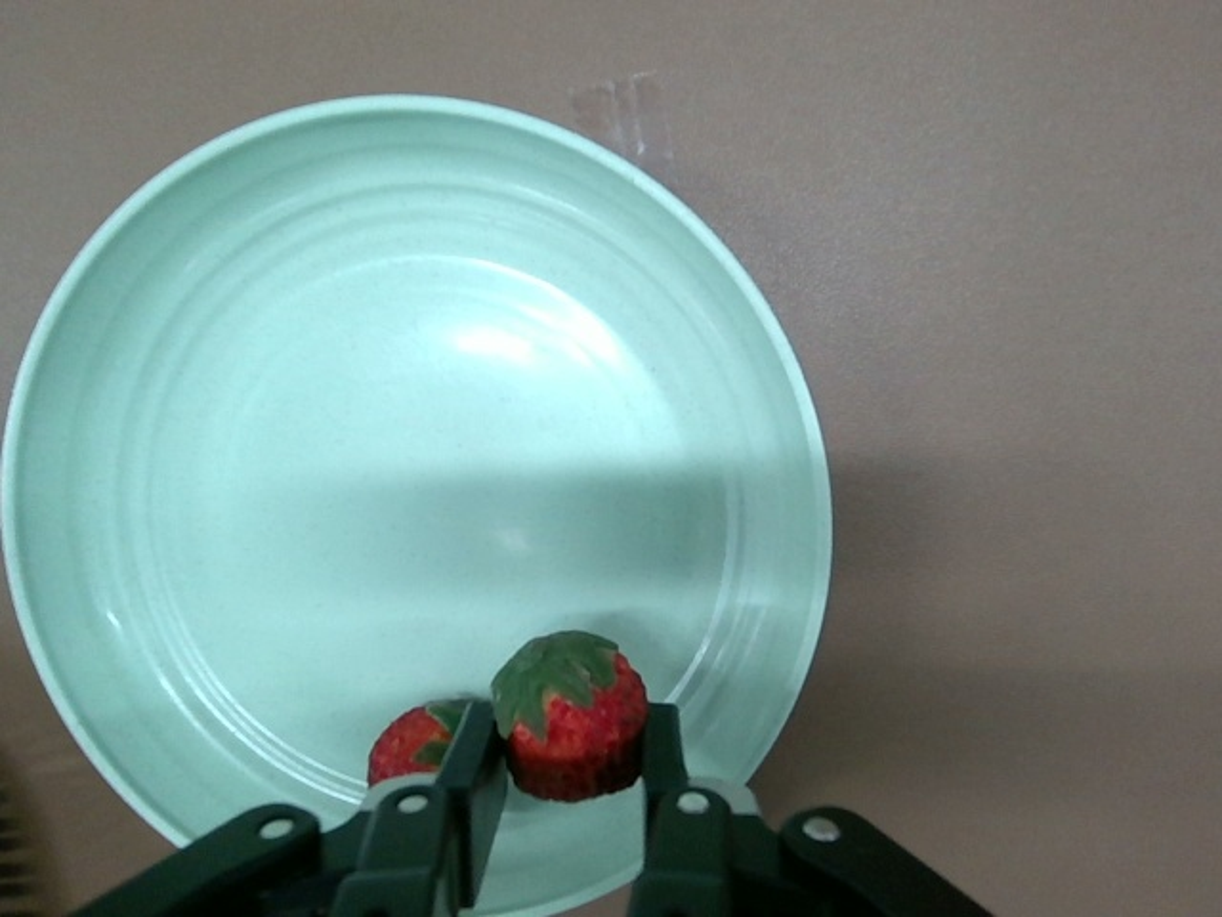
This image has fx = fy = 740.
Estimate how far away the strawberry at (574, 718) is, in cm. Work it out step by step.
True size ≈ 3.4 cm
Edges: (552, 634), (594, 795)
Size in the image = √((594 - 552)² + (795 - 634)²) = 166 px
Depth = focal length · true size / size in the image = 740 · 3.4 / 166 = 15.2 cm
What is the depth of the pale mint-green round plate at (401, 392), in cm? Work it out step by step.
True size ≈ 14.6 cm
Edges: (368, 99), (437, 695)
Size in the image = √((437 - 368)² + (695 - 99)²) = 600 px
Depth = focal length · true size / size in the image = 740 · 14.6 / 600 = 18.0 cm
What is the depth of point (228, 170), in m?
0.17
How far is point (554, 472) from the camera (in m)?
0.19
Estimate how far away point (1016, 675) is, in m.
0.19
